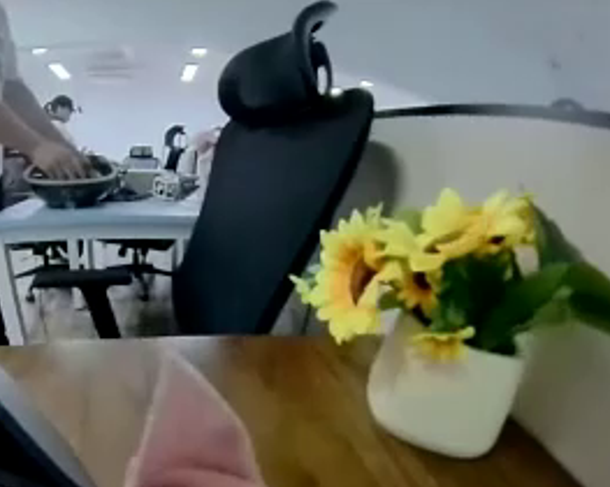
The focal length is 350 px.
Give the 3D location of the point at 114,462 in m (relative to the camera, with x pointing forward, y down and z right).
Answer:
(0.149, 0.117, -0.105)

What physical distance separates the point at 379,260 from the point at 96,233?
3.100 ft

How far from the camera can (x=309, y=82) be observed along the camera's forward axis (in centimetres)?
50.1

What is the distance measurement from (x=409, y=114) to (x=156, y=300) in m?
2.242

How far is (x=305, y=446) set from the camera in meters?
0.201

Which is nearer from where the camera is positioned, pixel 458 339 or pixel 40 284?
pixel 458 339

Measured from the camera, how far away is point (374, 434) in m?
0.229

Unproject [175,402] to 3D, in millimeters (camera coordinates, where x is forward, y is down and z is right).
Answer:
(91, 45, -37)

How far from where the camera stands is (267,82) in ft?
1.950

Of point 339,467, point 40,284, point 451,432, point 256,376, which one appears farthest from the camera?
point 40,284

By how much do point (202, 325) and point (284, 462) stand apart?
498 millimetres

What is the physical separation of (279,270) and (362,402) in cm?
25.4

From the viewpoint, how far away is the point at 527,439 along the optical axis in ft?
0.877

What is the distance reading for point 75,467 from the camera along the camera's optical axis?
0.089 metres

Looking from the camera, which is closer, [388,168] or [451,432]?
[451,432]

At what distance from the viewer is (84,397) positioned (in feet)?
0.648

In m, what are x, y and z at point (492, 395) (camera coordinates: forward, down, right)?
(0.217, 0.089, 0.130)

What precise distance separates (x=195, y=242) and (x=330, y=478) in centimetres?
69.6

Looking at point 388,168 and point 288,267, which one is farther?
point 388,168

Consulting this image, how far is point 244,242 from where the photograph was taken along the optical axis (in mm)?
603

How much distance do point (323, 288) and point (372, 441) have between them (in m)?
0.119

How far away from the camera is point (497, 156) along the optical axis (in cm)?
37.6

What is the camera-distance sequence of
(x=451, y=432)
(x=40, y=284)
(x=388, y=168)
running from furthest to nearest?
(x=40, y=284)
(x=388, y=168)
(x=451, y=432)
